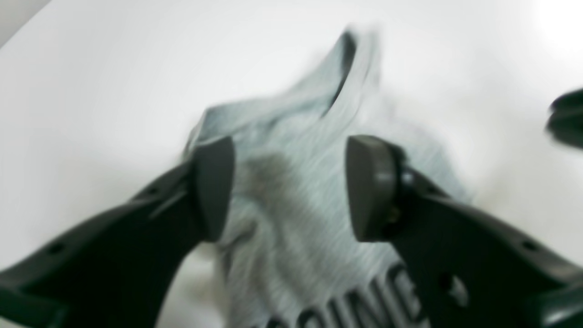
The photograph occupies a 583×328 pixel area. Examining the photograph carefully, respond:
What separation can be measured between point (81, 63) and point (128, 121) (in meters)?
0.114

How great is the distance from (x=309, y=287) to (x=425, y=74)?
0.229 m

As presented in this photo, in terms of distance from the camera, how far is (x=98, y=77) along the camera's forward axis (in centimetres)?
27.7

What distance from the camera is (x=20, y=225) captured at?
0.223 meters

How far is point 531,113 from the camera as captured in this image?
0.224 m

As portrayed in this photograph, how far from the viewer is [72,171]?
0.782 ft

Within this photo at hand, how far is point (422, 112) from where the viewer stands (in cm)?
23.3

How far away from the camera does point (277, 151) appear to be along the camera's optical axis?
0.234m

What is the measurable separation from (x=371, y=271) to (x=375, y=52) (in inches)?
8.44

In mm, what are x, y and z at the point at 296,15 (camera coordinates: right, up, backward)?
(0, 176, -288)

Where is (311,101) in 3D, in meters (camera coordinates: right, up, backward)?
(0.015, 0.064, -0.244)

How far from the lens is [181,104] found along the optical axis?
25.9cm

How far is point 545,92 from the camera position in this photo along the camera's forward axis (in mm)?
231

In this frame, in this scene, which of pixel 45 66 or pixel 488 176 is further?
pixel 45 66

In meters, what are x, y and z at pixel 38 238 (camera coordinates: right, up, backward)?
(-0.234, -0.065, -0.219)

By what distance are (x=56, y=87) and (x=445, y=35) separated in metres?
0.436

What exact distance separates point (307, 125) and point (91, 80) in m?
0.251

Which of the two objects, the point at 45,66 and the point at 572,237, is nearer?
the point at 572,237

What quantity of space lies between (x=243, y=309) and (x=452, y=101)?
26.0cm

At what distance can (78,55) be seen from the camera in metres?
0.292

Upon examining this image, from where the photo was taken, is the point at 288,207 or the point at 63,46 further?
the point at 63,46
